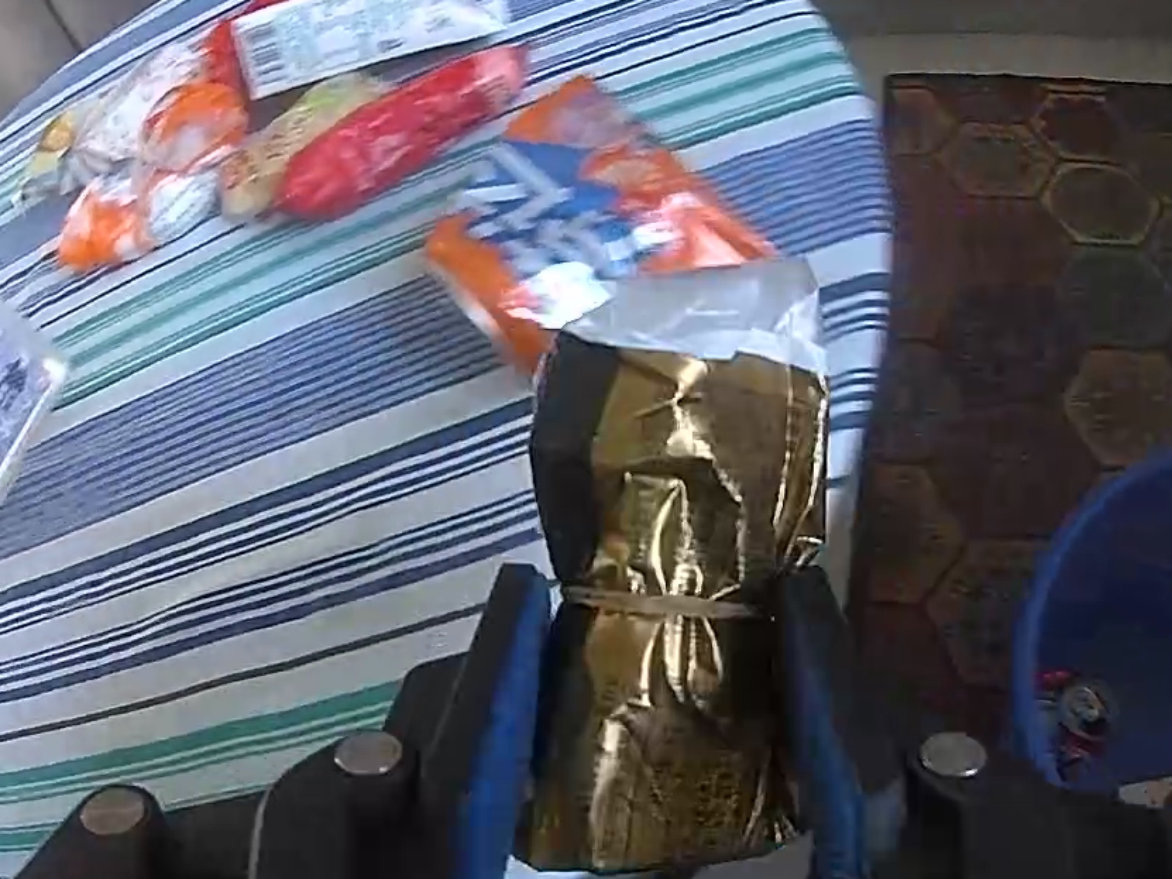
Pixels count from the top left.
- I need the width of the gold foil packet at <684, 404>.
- 2.9 cm
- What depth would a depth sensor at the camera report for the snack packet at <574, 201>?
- 22.9 cm
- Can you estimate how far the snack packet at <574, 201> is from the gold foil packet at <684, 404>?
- 13.7 cm
